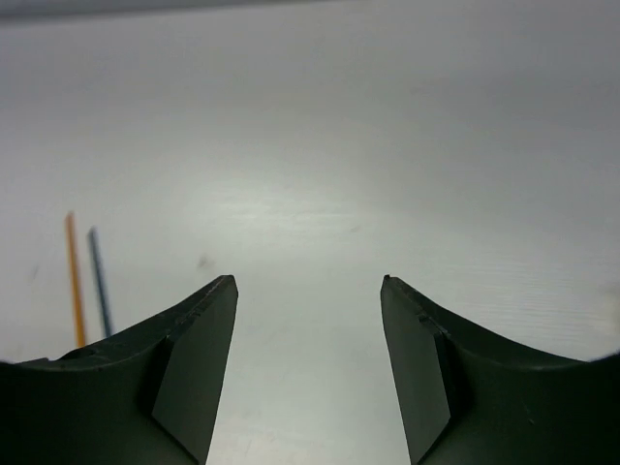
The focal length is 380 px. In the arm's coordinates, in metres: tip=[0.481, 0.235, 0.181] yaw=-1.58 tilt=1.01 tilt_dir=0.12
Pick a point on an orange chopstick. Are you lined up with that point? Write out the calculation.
Orange chopstick: pixel (74, 276)
Where the gripper would land if lowered straight down: (353, 285)
Gap right in the picture ~ -0.278 m
Gap up in the picture ~ 0.008 m
Picture right, in the arm's axes = (cos(yaw), sin(yaw)) = (cos(-1.58), sin(-1.58)) = (-0.009, -1.000)
Picture up, in the arm's axes = (-sin(yaw), cos(yaw)) = (1.000, -0.009)
Move = gap right * picture right + gap up * picture up = -0.278 * (-0.009, -1.000) + 0.008 * (1.000, -0.009) = (0.011, 0.278) m
New position = tip + move = (0.481, 0.235) + (0.011, 0.278) = (0.492, 0.513) m
Distance to move = sqrt(0.011**2 + 0.278**2) = 0.278 m
Lined up (within 0.02 m)? 0.278 >= 0.02, so no
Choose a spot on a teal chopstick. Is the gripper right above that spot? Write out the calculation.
Teal chopstick: pixel (98, 280)
Where the gripper would land if lowered straight down: (353, 285)
Gap right in the picture ~ -0.249 m
Gap up in the picture ~ 0.005 m
Picture right, in the arm's axes = (cos(yaw), sin(yaw)) = (cos(-1.58), sin(-1.58)) = (-0.009, -1.000)
Picture up, in the arm's axes = (-sin(yaw), cos(yaw)) = (1.000, -0.009)
Move = gap right * picture right + gap up * picture up = -0.249 * (-0.009, -1.000) + 0.005 * (1.000, -0.009) = (0.007, 0.249) m
New position = tip + move = (0.481, 0.235) + (0.007, 0.249) = (0.488, 0.484) m
Distance to move = sqrt(0.007**2 + 0.249**2) = 0.249 m
Lined up (within 0.02 m)? 0.249 >= 0.02, so no
